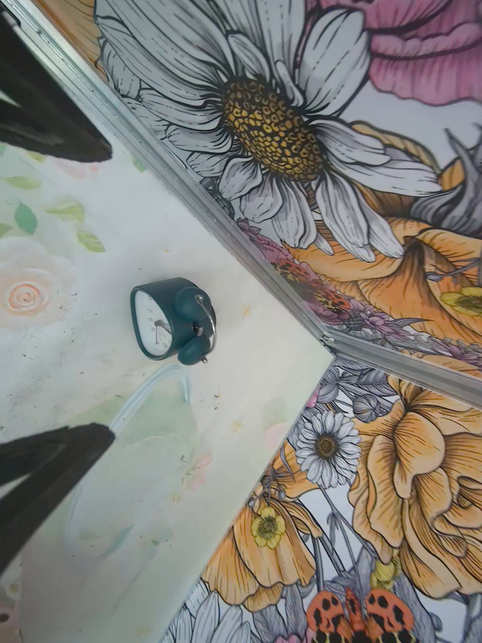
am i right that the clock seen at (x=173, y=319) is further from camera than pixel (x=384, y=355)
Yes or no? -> no
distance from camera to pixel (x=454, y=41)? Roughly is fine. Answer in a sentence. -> From where the picture was taken, pixel (x=454, y=41) is about 4 inches away.
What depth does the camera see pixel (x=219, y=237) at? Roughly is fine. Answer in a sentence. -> Pixel (x=219, y=237) lies at roughly 14 inches from the camera.
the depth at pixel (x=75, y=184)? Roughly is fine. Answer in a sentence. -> Pixel (x=75, y=184) has a depth from the camera of 10 inches.
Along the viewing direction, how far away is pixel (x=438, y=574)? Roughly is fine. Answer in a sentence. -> Along the camera's viewing axis, pixel (x=438, y=574) is 15 inches out.
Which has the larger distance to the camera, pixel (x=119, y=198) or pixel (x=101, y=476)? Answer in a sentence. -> In this photo, of pixel (x=119, y=198) and pixel (x=101, y=476), the more distant one is pixel (x=101, y=476).
